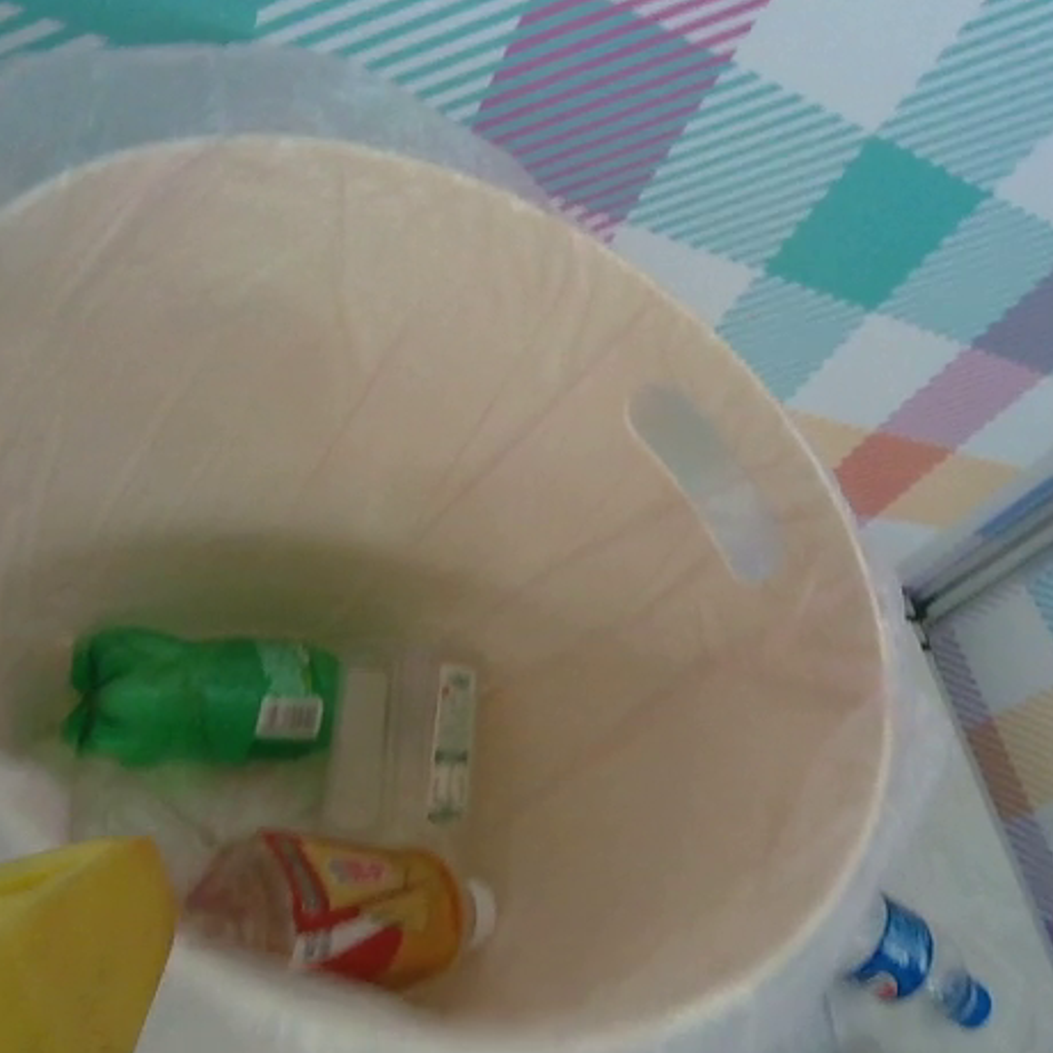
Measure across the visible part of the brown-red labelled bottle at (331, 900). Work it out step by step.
Real span: about 4.5 cm
Edge pixels: (318, 974), (343, 841)
Span in pixels = sqrt((343 - 318)^2 + (974 - 841)^2) = 135 px
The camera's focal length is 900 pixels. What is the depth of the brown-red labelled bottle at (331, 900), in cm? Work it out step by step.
Depth = focal length * real span / span in pixels = 900 * 4.5 / 135 = 30.0 cm
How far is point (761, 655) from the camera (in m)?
0.32
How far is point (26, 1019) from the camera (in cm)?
7.1
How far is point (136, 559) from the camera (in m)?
0.37
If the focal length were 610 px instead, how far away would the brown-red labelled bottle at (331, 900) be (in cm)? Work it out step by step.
Depth = focal length * real span / span in pixels = 610 * 4.5 / 135 = 20.3 cm
